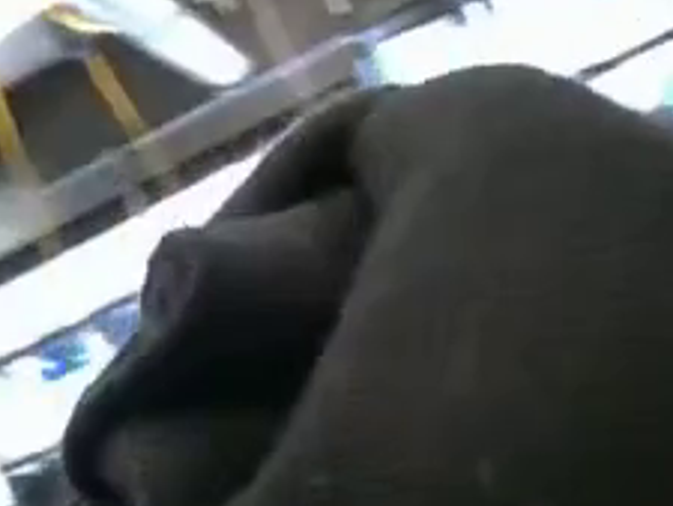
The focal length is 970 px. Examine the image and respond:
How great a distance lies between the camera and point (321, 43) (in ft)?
13.685

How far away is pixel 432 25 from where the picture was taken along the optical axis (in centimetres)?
412.0

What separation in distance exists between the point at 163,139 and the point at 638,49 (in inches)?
78.41

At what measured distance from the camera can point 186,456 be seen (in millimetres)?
80

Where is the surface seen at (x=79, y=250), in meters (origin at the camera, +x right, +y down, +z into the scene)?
(-1.144, -0.011, 4.230)

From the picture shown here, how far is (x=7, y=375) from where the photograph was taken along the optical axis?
4208mm

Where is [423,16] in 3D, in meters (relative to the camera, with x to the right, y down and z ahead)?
(0.354, -0.984, 4.119)

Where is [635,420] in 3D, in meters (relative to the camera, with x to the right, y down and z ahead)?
(0.016, 0.009, 0.055)

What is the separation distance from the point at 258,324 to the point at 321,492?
2.7 cm

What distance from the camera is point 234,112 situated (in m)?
4.192

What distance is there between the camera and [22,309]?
4.241 meters

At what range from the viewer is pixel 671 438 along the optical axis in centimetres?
5.5

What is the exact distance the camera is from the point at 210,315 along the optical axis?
81 millimetres

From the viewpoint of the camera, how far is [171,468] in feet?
0.261
